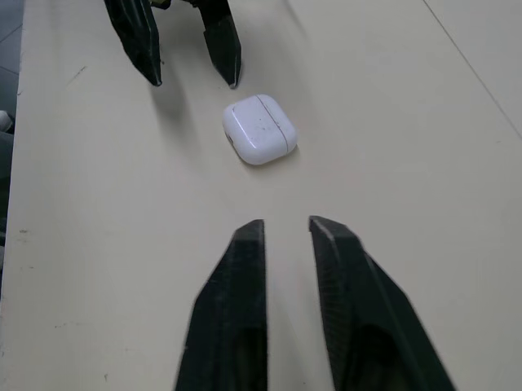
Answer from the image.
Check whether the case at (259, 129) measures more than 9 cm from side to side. no
